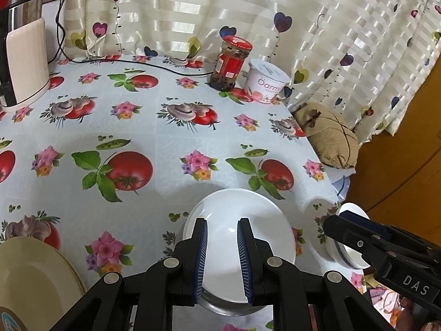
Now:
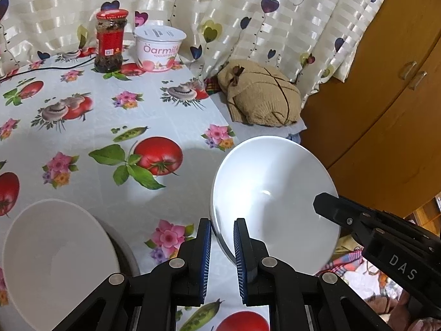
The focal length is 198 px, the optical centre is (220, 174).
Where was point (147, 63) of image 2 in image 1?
[256, 94]
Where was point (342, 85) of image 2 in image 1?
[391, 138]
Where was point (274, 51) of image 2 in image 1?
[341, 99]
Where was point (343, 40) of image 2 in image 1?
[398, 98]
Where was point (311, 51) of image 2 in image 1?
[371, 105]
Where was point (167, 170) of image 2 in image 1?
[285, 187]
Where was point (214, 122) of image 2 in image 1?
[310, 157]
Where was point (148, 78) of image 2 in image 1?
[257, 107]
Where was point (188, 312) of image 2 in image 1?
hidden
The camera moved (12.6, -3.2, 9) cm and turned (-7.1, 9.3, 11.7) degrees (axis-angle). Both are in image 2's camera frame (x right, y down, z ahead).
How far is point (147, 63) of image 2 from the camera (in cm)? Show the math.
In image 1: (256, 94)
Lens distortion: too large to triangulate
Estimated depth ≈ 35.1 cm
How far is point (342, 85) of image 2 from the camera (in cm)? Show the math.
In image 1: (391, 138)
Lens distortion: too large to triangulate
Estimated depth ≈ 66.8 cm
